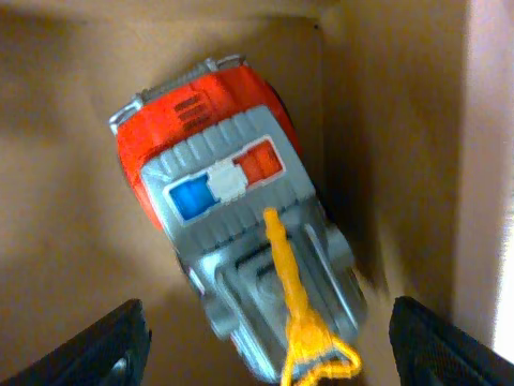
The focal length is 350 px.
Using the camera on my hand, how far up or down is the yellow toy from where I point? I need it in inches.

down 0.1 in

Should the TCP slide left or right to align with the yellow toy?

right

